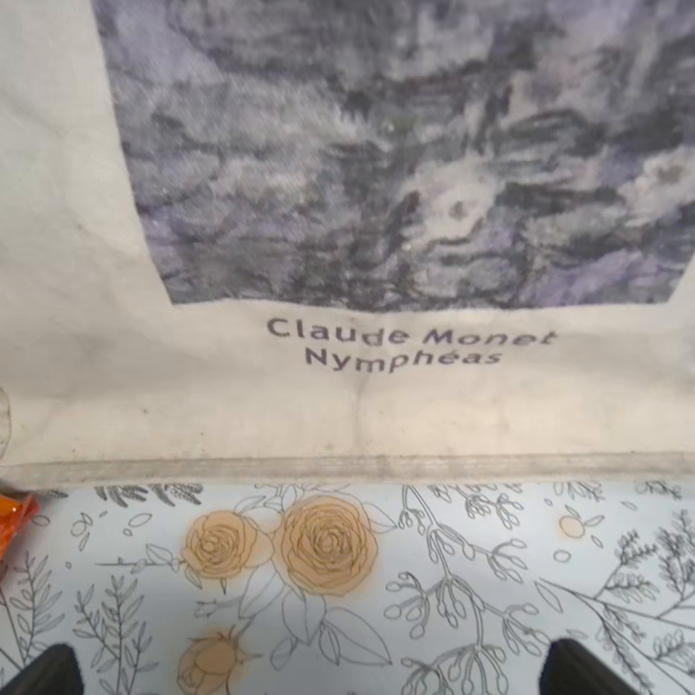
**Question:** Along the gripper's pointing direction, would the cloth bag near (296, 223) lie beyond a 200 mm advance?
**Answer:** no

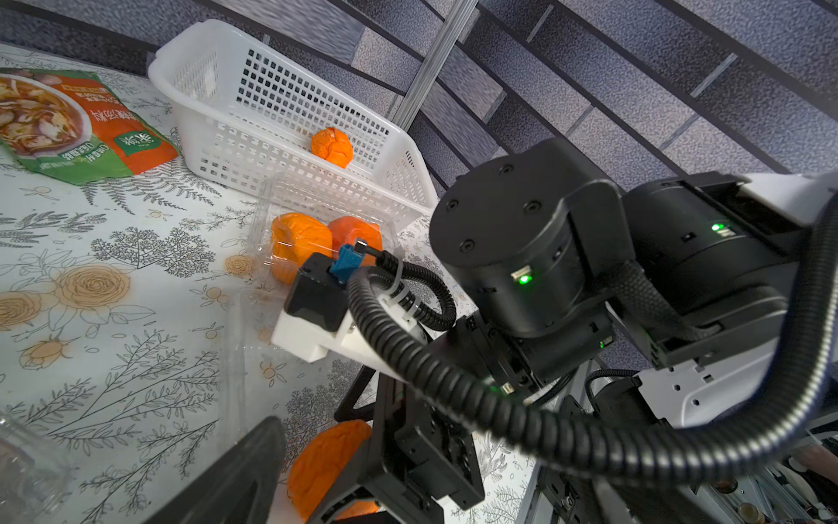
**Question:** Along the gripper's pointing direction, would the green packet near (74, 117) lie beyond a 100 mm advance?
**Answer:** yes

